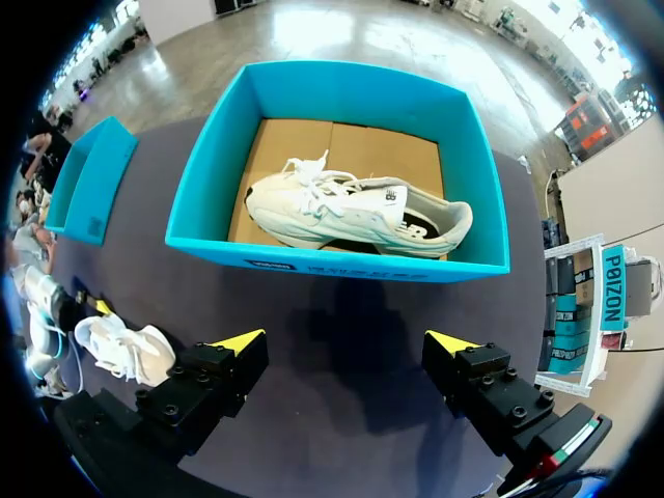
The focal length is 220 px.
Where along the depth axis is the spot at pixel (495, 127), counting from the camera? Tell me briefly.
The camera is 148.4 centimetres from the spot at pixel (495, 127).
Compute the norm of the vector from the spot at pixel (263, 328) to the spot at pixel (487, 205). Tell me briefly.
Just about 35.4 centimetres.
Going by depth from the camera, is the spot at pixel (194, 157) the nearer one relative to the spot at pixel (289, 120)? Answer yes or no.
yes
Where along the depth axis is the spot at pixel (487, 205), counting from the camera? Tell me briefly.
Its depth is about 23.6 centimetres.
